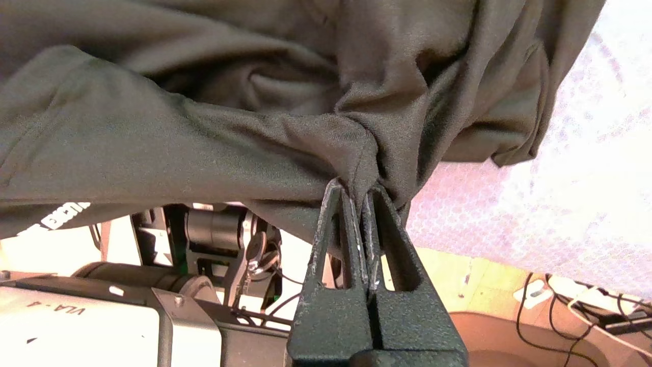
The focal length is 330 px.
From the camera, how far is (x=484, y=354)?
90.5 cm
